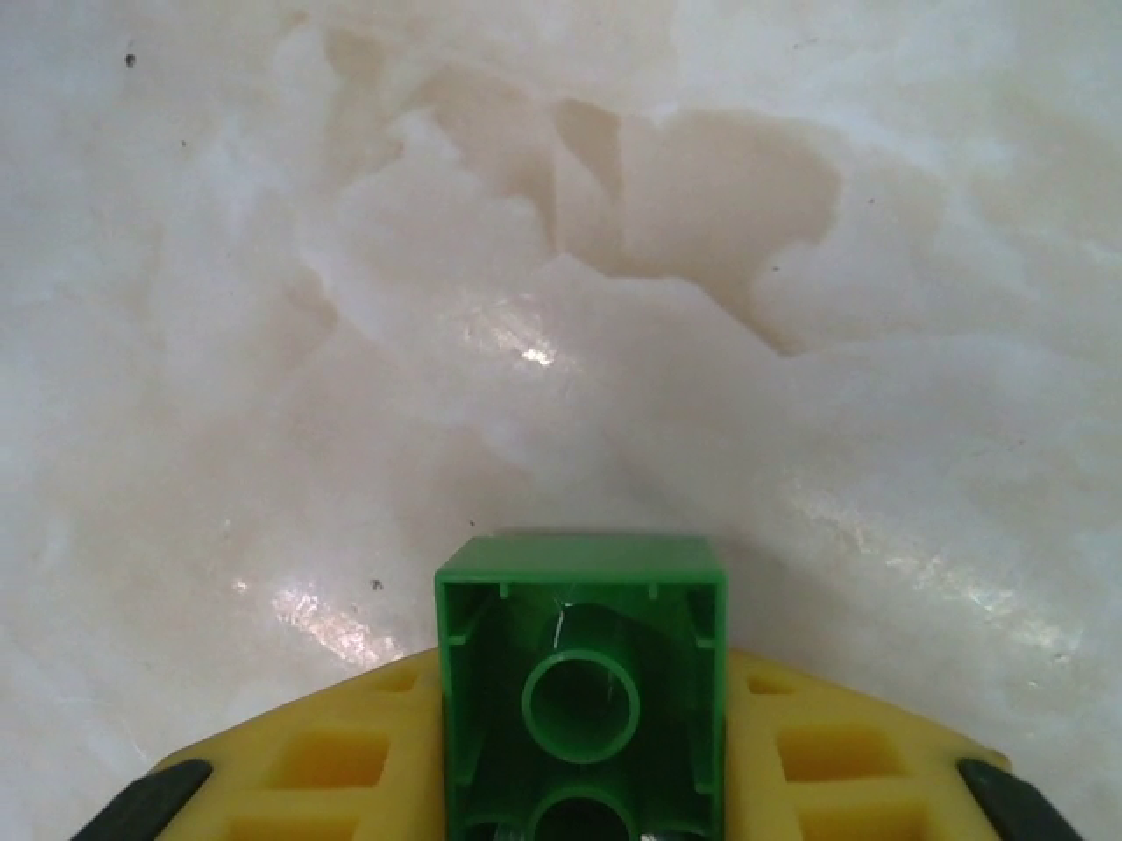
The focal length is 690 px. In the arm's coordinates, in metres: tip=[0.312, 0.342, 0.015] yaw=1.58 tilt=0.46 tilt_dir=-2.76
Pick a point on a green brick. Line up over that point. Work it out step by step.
Green brick: at (579, 624)
Where the gripper would land: (565, 688)
Error right in the picture: about 0.003 m
Error up in the picture: about 0.013 m
Picture right, in the arm's axes = (cos(yaw), sin(yaw)) = (cos(1.58), sin(1.58)) = (-0.009, 1.000)
Picture up, in the arm's axes = (-sin(yaw), cos(yaw)) = (-1.000, -0.009)
Move = error right * picture right + error up * picture up = 0.003 * (-0.009, 1.000) + 0.013 * (-1.000, -0.009) = (-0.013, 0.003) m
Goal = tip + move = (0.312, 0.342) + (-0.013, 0.003) = (0.299, 0.345) m
Distance to move = sqrt((-0.013)^2 + 0.003^2) = 0.013 m
Lined up before moving (within 0.02 m)? 0.013 < 0.02, so yes
